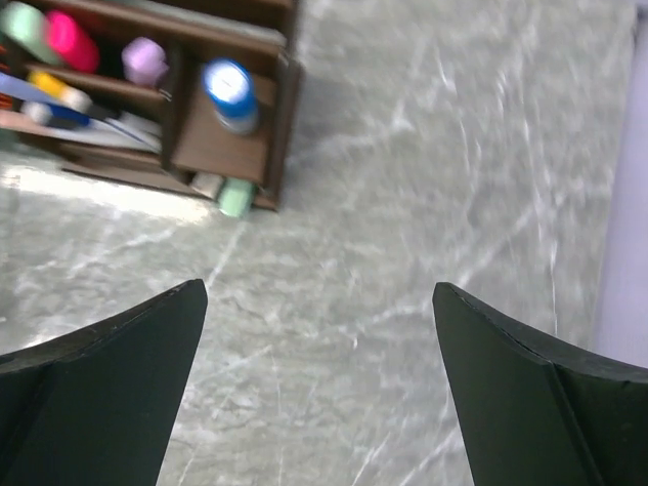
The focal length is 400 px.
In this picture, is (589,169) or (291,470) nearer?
(291,470)

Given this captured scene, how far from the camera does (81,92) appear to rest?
271 mm

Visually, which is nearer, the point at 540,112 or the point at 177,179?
the point at 177,179

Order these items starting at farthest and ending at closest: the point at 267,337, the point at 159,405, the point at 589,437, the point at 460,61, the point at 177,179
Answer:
the point at 460,61 → the point at 267,337 → the point at 177,179 → the point at 159,405 → the point at 589,437

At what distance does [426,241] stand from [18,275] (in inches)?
15.40

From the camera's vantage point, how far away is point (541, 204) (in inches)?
16.93

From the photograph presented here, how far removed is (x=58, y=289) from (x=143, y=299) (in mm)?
77

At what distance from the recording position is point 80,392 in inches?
3.09

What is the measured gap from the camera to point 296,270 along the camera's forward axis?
0.40 m

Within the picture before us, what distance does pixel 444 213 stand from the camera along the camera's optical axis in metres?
0.42

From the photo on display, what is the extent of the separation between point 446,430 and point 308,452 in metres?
0.14

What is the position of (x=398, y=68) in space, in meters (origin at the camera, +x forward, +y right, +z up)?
(0.414, 0.078, 0.181)

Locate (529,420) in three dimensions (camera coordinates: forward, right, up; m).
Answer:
(0.076, 0.040, -0.034)

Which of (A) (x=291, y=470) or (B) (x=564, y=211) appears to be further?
(B) (x=564, y=211)

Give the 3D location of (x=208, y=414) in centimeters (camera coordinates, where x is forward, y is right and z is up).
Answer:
(38.9, -11.2, -16.6)

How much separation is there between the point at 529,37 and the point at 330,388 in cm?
43.0

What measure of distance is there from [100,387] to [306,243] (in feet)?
1.05

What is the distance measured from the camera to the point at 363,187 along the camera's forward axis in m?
0.41

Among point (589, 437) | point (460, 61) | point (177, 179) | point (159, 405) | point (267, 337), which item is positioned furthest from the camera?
point (460, 61)

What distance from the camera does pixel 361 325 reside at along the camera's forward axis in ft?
1.33

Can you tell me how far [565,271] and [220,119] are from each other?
15.23 inches

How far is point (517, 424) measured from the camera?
3.20 inches

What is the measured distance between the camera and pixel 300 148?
1.318ft
